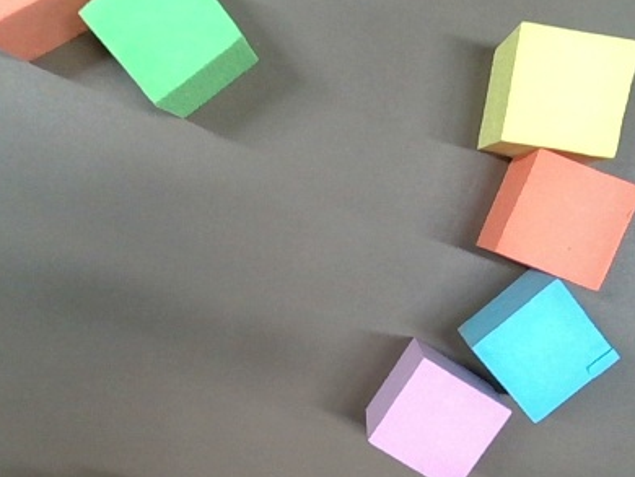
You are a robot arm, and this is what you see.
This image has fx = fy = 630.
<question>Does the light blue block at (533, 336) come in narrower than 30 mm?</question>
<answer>no</answer>
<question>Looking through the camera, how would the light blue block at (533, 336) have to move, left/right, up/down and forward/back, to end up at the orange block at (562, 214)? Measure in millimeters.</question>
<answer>12 mm right / 66 mm up / 13 mm back</answer>
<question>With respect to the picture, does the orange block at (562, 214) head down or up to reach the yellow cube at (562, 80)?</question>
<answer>up</answer>
